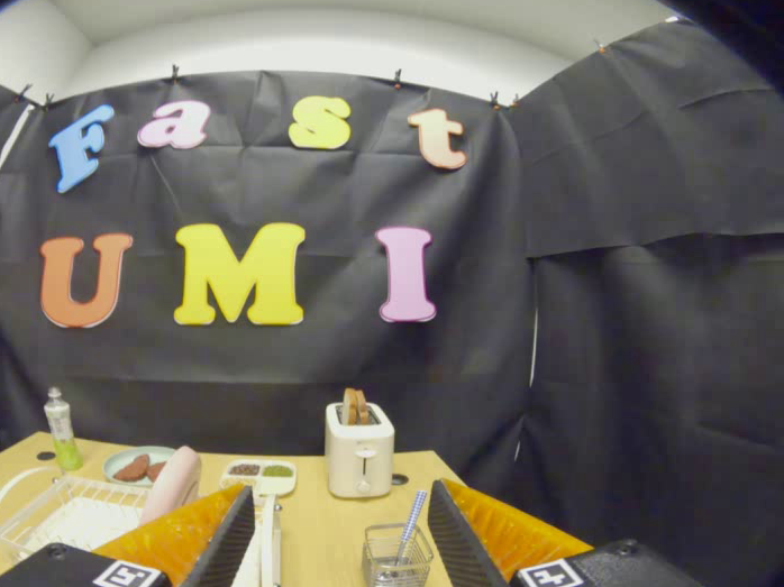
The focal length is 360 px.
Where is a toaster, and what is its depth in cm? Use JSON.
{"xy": [357, 442], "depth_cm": 60.8}
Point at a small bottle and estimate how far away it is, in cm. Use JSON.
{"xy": [57, 409], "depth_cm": 57.8}
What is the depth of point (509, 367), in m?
0.995
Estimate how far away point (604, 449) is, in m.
0.666
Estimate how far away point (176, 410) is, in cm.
87.6
